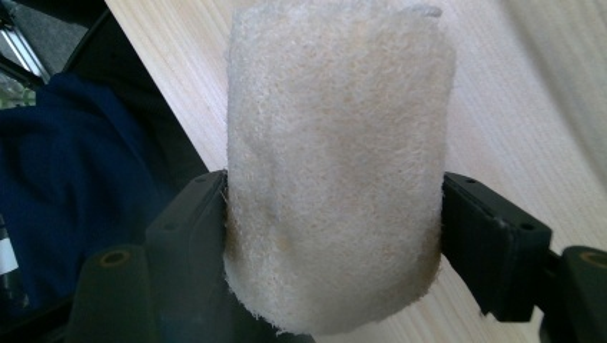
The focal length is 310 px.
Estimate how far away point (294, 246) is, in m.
0.07
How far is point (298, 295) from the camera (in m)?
0.08
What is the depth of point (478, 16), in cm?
13.6
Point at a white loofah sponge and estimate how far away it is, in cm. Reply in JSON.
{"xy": [342, 65], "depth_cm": 6.3}
